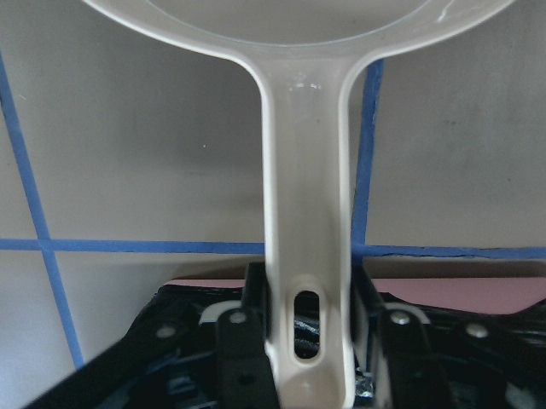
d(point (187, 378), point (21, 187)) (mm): 245
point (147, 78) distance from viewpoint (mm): 254
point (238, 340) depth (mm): 97
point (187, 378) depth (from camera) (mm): 102
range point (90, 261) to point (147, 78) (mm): 144
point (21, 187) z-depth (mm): 280
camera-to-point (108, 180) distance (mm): 277
